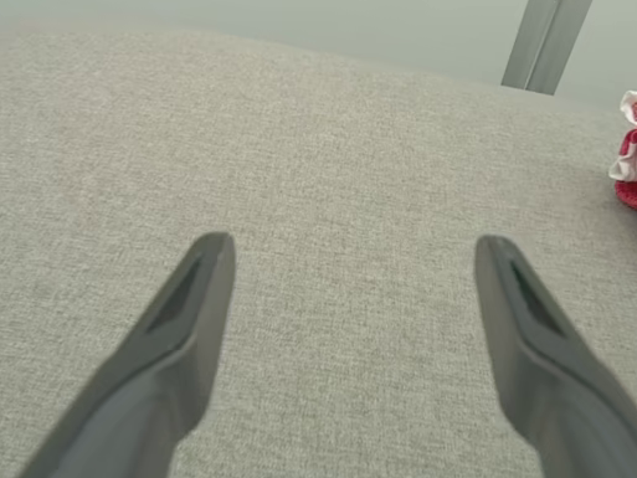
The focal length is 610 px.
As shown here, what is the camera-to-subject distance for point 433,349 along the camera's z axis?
243mm

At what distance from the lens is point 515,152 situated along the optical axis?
377mm

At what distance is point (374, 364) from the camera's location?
0.770 feet

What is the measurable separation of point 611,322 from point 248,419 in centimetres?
16.6

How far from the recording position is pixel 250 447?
0.205 metres

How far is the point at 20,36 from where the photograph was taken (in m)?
0.445

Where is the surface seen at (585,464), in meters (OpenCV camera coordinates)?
(0.030, 0.025, 0.067)

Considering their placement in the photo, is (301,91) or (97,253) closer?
(97,253)

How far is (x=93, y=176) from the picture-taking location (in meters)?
0.302

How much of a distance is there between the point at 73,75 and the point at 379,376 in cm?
29.1

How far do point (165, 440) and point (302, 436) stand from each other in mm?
141

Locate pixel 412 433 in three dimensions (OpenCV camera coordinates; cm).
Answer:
(3.4, 7.0, 21.6)

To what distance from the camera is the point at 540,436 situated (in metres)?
0.078

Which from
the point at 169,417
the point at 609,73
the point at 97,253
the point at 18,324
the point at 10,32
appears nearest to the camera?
the point at 169,417

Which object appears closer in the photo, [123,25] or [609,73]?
[123,25]

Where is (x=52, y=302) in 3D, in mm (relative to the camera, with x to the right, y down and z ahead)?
(-104, 25, 238)

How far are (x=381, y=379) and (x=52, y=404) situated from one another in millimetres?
117

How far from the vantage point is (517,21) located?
0.751m

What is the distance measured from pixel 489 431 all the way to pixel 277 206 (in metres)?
0.143

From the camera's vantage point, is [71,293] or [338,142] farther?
[338,142]

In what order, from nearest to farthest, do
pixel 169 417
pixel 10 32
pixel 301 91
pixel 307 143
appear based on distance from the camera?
pixel 169 417, pixel 307 143, pixel 301 91, pixel 10 32

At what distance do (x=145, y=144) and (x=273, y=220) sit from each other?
0.302 feet

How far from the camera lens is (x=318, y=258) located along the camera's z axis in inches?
10.79
